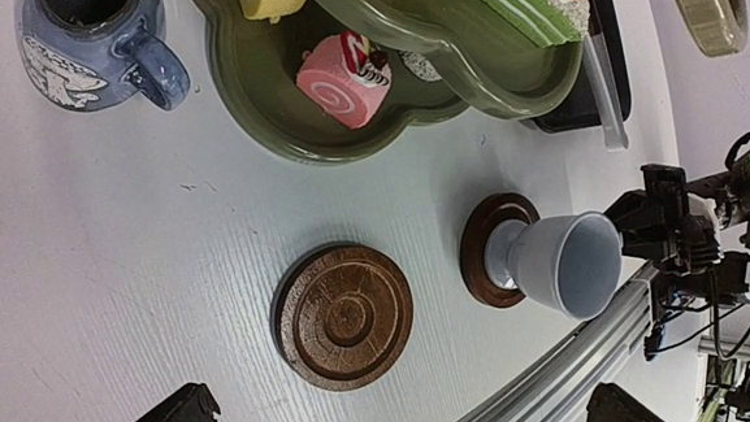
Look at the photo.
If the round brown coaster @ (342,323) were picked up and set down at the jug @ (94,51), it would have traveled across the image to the left.
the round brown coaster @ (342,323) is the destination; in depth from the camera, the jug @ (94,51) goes farther
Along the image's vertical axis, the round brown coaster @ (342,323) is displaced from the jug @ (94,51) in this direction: down.
